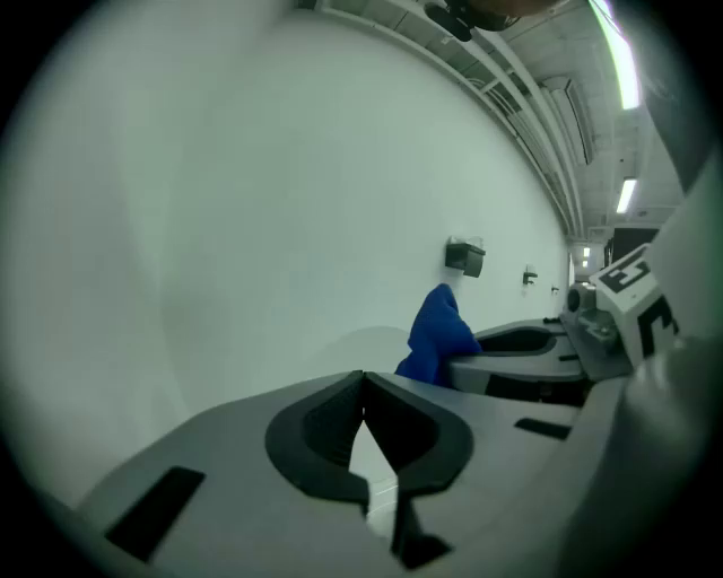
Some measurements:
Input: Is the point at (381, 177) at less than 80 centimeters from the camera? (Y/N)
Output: Y
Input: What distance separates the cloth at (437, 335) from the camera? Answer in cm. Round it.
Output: Approximately 12 centimeters.
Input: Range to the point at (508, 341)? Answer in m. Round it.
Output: It's 0.12 meters away.
